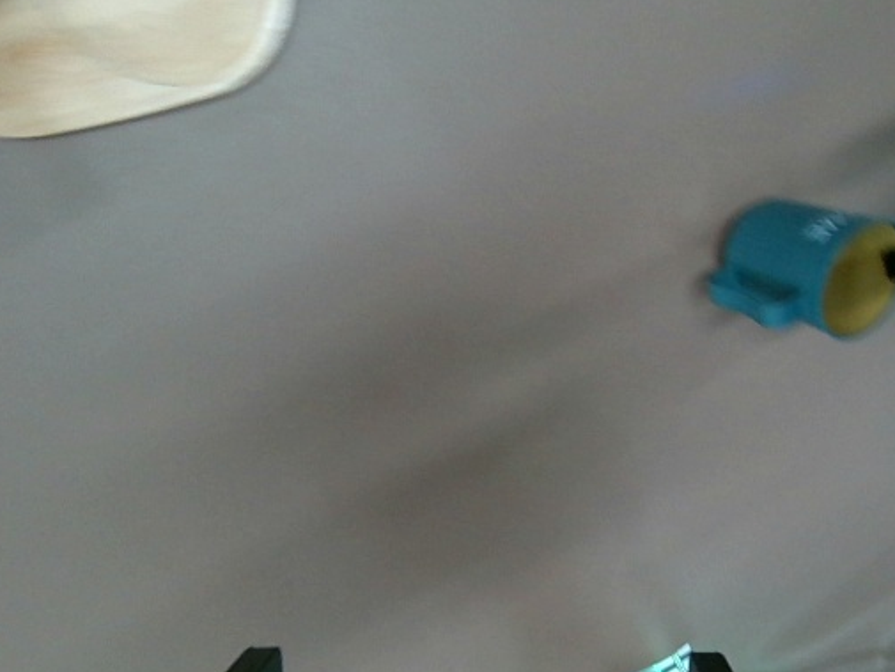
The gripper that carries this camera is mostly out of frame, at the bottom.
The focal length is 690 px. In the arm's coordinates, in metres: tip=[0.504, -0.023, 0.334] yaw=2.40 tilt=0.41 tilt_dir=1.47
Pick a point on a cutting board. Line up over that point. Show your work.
Cutting board: pixel (62, 50)
Spot straight below the gripper: (388, 303)
Error right in the image ~ -0.156 m
Error up in the image ~ 0.154 m
Image right, in the arm's axes = (cos(yaw), sin(yaw)) = (cos(2.40), sin(2.40)) = (-0.737, 0.675)
Image up, in the arm's axes = (-sin(yaw), cos(yaw)) = (-0.675, -0.737)
Move = error right * image right + error up * image up = -0.156 * (-0.737, 0.675) + 0.154 * (-0.675, -0.737) = (0.011, -0.219) m
New position = tip + move = (0.504, -0.023) + (0.011, -0.219) = (0.515, -0.242) m
Distance to move = sqrt(0.011**2 + (-0.219)**2) = 0.219 m
Lined up already (within 0.02 m)? 0.219 >= 0.02, so no
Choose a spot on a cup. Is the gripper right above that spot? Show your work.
Cup: pixel (800, 263)
Spot straight below the gripper: (388, 303)
Error right in the image ~ 0.257 m
Error up in the image ~ 0.026 m
Image right, in the arm's axes = (cos(yaw), sin(yaw)) = (cos(2.40), sin(2.40)) = (-0.737, 0.675)
Image up, in the arm's axes = (-sin(yaw), cos(yaw)) = (-0.675, -0.737)
Move = error right * image right + error up * image up = 0.257 * (-0.737, 0.675) + 0.026 * (-0.675, -0.737) = (-0.207, 0.154) m
New position = tip + move = (0.504, -0.023) + (-0.207, 0.154) = (0.297, 0.131) m
Distance to move = sqrt((-0.207)**2 + 0.154**2) = 0.258 m
Lined up (within 0.02 m)? 0.258 >= 0.02, so no
